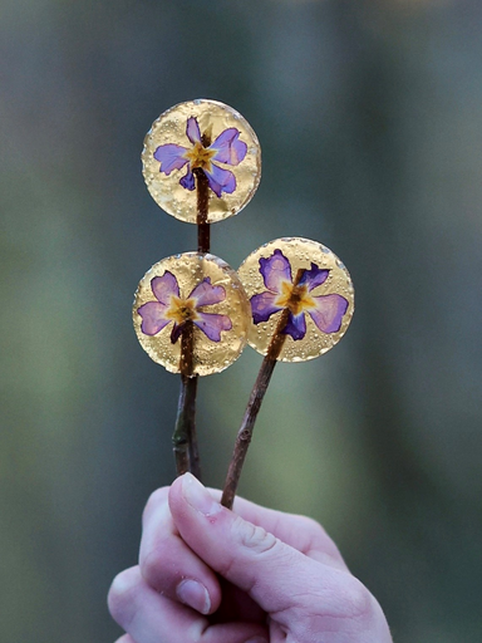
Give me the range from the camera to the dark brown stick at (186, 351). Use centimetres. Answer: 28.5 cm.
Give me the range from the camera to the wooden stick at (254, 407). Use centimetres. Answer: 28.6 cm.
Give me the range from the camera to the translucent caramel disc at (193, 153). Use centimetres. Answer: 28.1 cm.
Give me the range from the camera to the lollipop at (195, 284). Use centimetres. Answer: 28.0 cm.
Give me the range from the camera to the spot at pixel (214, 205). Use centimetres. Answer: 28.4 cm.
